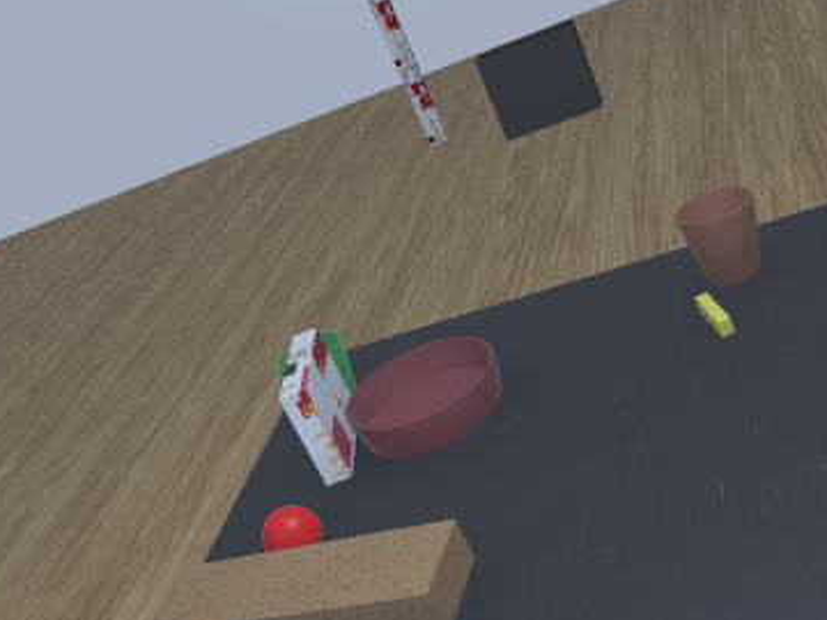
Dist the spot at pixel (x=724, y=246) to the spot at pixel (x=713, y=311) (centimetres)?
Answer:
6
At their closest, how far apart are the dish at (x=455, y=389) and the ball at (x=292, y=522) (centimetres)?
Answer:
9
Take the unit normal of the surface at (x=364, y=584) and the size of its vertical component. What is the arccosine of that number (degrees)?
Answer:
0
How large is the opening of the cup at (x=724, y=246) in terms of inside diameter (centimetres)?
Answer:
6
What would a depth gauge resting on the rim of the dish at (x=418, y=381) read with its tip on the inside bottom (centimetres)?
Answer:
3
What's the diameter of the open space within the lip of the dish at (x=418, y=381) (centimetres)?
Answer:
13
